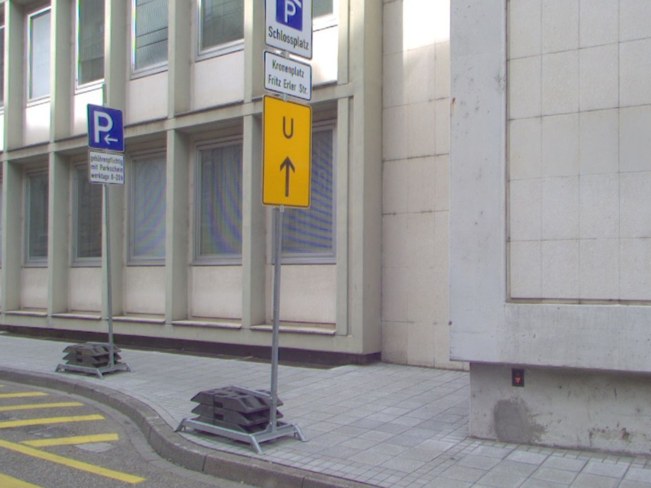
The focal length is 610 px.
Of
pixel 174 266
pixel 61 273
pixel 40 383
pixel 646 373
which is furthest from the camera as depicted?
pixel 61 273

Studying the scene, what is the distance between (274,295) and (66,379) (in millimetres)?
3407

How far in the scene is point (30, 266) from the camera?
15078mm

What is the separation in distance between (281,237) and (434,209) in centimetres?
285

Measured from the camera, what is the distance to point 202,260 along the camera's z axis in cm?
1158

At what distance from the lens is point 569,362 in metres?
4.86

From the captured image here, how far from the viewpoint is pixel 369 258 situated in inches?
362

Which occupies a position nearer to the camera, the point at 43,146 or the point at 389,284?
the point at 389,284

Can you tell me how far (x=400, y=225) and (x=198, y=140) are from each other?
4.58 meters

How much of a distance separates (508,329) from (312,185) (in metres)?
2.12

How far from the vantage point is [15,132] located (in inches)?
602

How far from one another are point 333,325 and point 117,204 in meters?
5.68

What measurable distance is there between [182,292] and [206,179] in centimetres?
213

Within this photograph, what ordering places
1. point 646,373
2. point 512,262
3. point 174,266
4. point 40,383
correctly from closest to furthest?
point 646,373, point 512,262, point 40,383, point 174,266

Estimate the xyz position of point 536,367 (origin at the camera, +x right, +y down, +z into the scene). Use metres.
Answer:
(1.76, 0.98, 4.99)

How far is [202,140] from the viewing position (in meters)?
11.7

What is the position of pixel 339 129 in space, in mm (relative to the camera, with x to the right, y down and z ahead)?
(230, -1689, 9446)

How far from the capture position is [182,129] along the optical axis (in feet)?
38.4

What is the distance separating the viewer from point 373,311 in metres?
9.26

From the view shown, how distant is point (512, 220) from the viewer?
17.1 ft

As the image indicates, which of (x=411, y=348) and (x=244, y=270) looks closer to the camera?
(x=411, y=348)

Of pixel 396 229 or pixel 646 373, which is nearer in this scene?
pixel 646 373

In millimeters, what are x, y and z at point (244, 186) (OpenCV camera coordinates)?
(-1404, -962, 10853)
